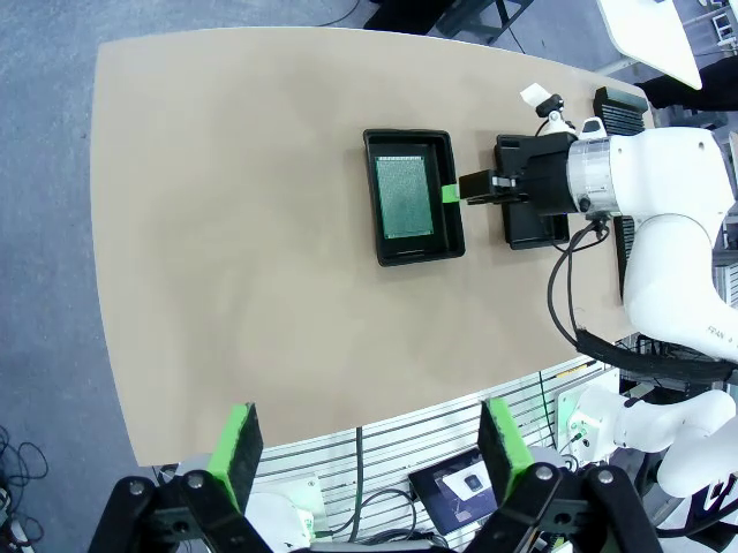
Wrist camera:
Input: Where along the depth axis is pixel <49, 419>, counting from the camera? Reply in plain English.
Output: In camera coordinates, pixel <49, 419> has a depth of 1106 millimeters.
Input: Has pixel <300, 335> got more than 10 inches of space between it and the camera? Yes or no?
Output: Yes.
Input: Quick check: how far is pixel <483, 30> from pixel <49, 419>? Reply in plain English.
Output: Measured in 3D, the distance from pixel <483, 30> to pixel <49, 419> is 2456 millimeters.
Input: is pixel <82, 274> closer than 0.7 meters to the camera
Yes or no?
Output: No.
